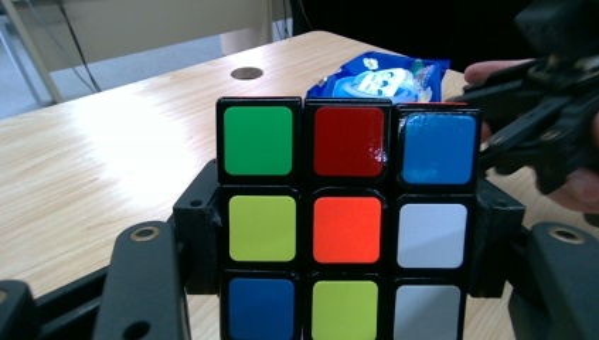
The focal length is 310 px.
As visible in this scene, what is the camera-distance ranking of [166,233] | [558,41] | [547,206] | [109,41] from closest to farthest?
[166,233], [558,41], [547,206], [109,41]

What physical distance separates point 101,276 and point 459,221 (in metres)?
0.08

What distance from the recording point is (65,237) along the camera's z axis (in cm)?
23.2

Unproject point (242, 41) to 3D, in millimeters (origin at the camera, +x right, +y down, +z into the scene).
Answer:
(-361, -818, 1957)

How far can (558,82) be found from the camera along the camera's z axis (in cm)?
16.9

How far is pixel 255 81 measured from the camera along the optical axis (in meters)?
0.45

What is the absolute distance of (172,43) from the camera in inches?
59.70

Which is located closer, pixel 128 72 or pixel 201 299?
pixel 201 299

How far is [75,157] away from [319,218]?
0.33 metres

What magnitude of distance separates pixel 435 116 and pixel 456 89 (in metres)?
0.42

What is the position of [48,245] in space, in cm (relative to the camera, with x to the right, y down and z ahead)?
(-18.6, 5.6, 22.6)

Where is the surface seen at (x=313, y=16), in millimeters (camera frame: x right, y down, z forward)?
(63, -676, 1346)

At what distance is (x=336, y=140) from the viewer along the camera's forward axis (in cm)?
7.2

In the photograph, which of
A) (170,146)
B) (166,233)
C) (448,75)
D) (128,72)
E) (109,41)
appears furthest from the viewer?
(128,72)

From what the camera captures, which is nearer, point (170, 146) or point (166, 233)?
point (166, 233)

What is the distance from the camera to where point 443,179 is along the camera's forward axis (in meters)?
0.07

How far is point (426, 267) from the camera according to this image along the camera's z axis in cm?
7.4

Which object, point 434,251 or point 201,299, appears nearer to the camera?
point 434,251

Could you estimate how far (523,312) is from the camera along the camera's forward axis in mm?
67

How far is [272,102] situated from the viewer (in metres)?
0.07

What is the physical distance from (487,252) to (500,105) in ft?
0.56

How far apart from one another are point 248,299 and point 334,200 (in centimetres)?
3.3

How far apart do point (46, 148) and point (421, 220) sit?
1.262ft
